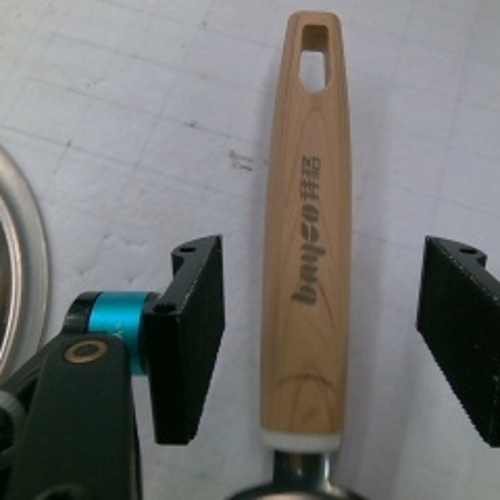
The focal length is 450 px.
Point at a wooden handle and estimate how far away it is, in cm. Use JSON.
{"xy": [305, 326], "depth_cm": 11.1}
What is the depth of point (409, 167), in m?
0.149
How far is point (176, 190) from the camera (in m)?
0.143
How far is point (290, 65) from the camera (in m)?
0.131
